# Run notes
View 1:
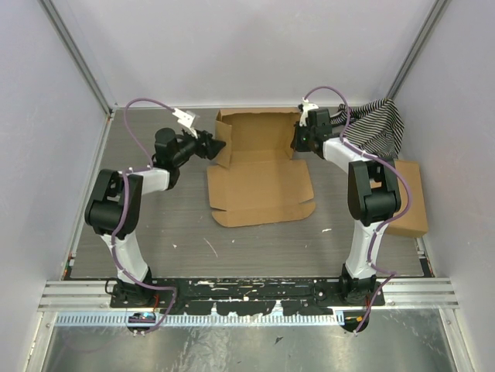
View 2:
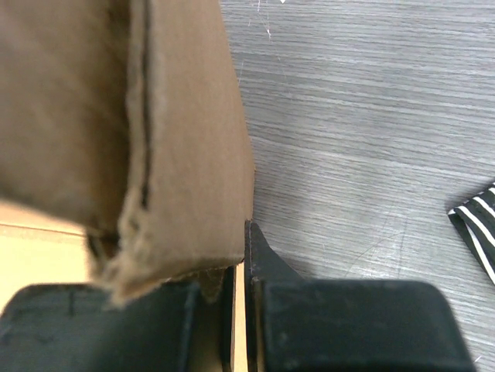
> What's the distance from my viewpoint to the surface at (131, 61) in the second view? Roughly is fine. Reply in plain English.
Looking through the camera, the surface at (131, 61) in the second view is about 6 cm away.
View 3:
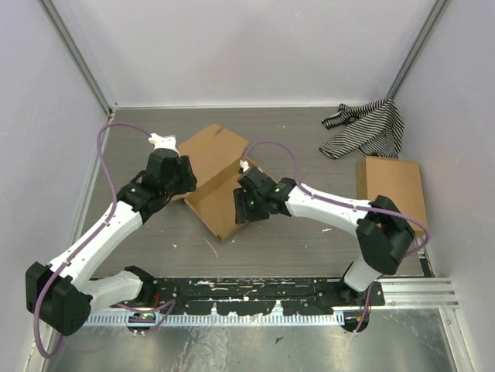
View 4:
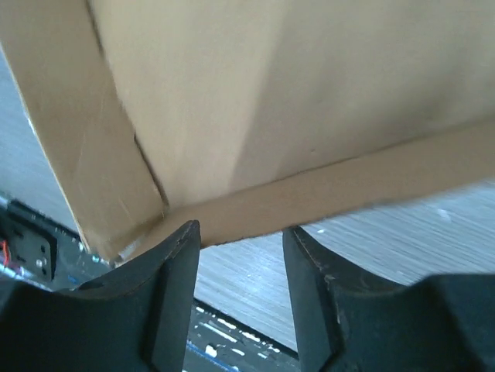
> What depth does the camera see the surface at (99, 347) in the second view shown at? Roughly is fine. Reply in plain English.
The distance between the lens and the surface at (99, 347) in the second view shown is 3 cm.
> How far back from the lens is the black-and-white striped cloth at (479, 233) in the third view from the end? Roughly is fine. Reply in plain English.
The camera is separated from the black-and-white striped cloth at (479, 233) in the third view from the end by 17 cm.
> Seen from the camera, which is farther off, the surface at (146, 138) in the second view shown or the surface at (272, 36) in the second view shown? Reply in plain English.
Of the surface at (146, 138) in the second view shown and the surface at (272, 36) in the second view shown, the one with the larger depth is the surface at (272, 36) in the second view shown.
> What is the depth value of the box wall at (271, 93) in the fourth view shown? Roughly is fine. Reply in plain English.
Seen from the camera, the box wall at (271, 93) in the fourth view shown lies at a depth of 19 cm.
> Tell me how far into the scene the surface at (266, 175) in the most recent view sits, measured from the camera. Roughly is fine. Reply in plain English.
The picture puts the surface at (266, 175) in the most recent view at a depth of 20 cm.
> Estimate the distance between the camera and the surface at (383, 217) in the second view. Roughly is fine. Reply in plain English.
Measured from the camera, the surface at (383, 217) in the second view is 19 cm away.
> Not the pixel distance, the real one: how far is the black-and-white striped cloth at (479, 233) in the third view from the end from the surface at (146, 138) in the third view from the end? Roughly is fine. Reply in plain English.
The straight-line distance between the black-and-white striped cloth at (479, 233) in the third view from the end and the surface at (146, 138) in the third view from the end is 19 cm.
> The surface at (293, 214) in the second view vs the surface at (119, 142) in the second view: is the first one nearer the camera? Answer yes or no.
no
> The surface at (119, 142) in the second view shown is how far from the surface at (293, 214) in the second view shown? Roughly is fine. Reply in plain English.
The segment joining the surface at (293, 214) in the second view shown and the surface at (119, 142) in the second view shown has a length of 15 cm.
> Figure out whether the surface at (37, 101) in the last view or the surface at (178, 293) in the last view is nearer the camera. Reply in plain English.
Checking the surface at (178, 293) in the last view against the surface at (37, 101) in the last view, the one with less depth is the surface at (178, 293) in the last view.
